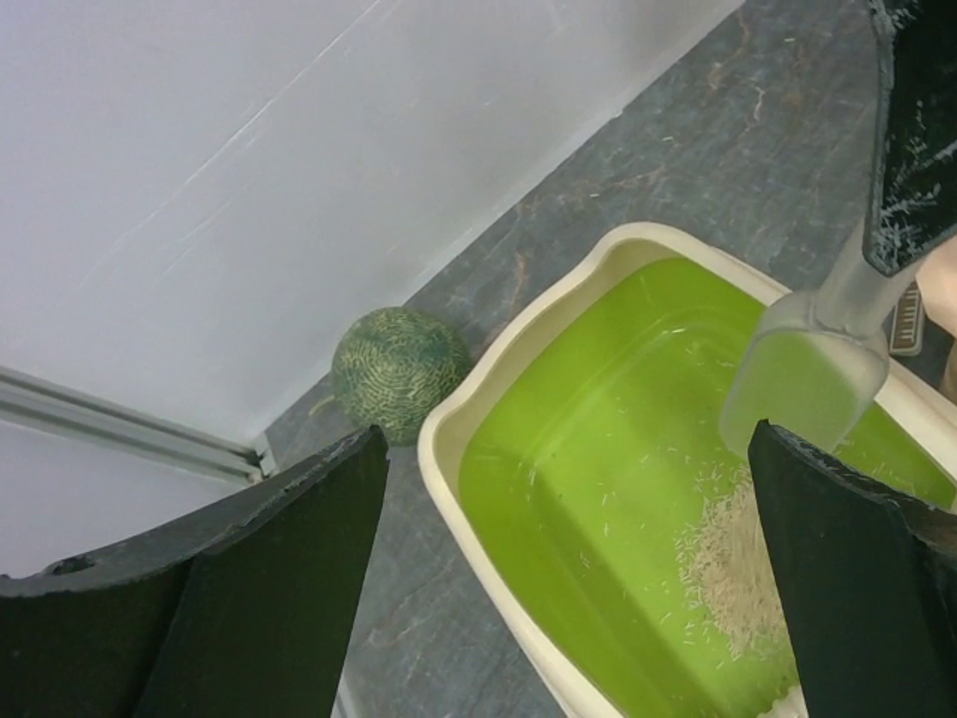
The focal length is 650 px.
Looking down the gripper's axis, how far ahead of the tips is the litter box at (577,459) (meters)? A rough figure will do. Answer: Roughly 0.20m
